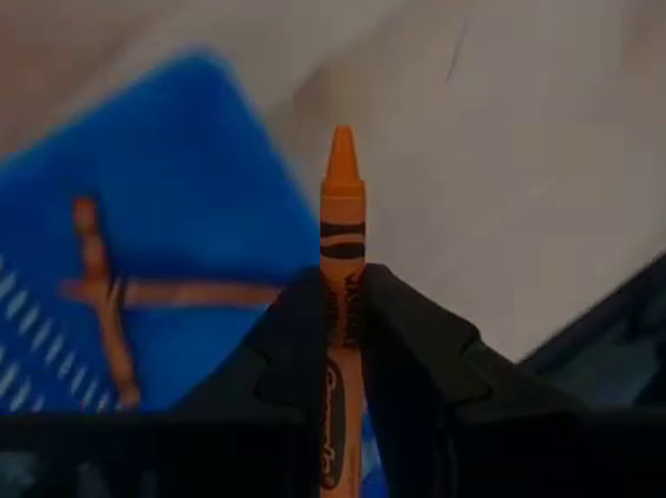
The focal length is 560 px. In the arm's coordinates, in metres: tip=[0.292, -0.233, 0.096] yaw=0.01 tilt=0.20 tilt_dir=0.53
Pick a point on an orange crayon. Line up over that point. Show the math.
Orange crayon: at (341, 204)
Spot straight below the gripper: (277, 176)
Offset right in the picture ~ -0.003 m
Offset up in the picture ~ 0.020 m, after correcting for the viewing angle (in raw pixels, the point is below the landing spot)
Picture right, in the arm's axes = (cos(yaw), sin(yaw)) = (cos(0.01), sin(0.01)) = (1.000, 0.010)
Picture up, in the arm's axes = (-sin(yaw), cos(yaw)) = (-0.010, 1.000)
Move = offset right * picture right + offset up * picture up = -0.003 * (1.000, 0.010) + 0.020 * (-0.010, 1.000) = (-0.003, 0.020) m
New position = tip + move = (0.292, -0.233) + (-0.003, 0.020) = (0.289, -0.213) m
Distance to move = sqrt((-0.003)**2 + 0.020**2) = 0.02022 m
Already lined up (within 0.02 m)? 0.02022 >= 0.02, so no
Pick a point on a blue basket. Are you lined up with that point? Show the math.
Blue basket: at (35, 306)
Spot straight below the gripper: (277, 176)
Offset right in the picture ~ -0.086 m
Offset up in the picture ~ -0.042 m
Picture right, in the arm's axes = (cos(yaw), sin(yaw)) = (cos(0.01), sin(0.01)) = (1.000, 0.010)
Picture up, in the arm's axes = (-sin(yaw), cos(yaw)) = (-0.010, 1.000)
Move = offset right * picture right + offset up * picture up = -0.086 * (1.000, 0.010) + (-0.042) * (-0.010, 1.000) = (-0.086, -0.043) m
New position = tip + move = (0.292, -0.233) + (-0.086, -0.043) = (0.206, -0.276) m
Distance to move = sqrt((-0.086)**2 + (-0.043)**2) = 0.096 m
Lined up (within 0.02 m)? 0.096 >= 0.02, so no
